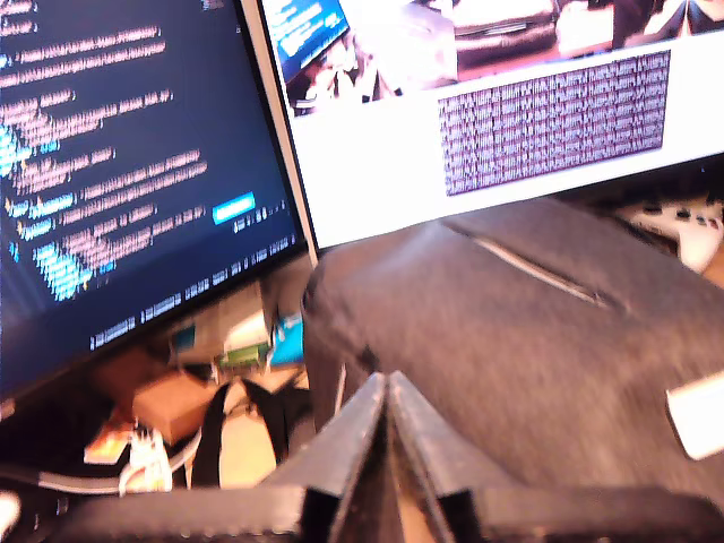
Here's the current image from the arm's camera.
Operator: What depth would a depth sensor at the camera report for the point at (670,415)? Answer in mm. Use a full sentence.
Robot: From where the picture was taken, the point at (670,415) is about 233 mm away.
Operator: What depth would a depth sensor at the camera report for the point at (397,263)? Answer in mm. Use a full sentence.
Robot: Looking through the camera, the point at (397,263) is about 373 mm away.
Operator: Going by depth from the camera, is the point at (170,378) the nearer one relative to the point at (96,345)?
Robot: no
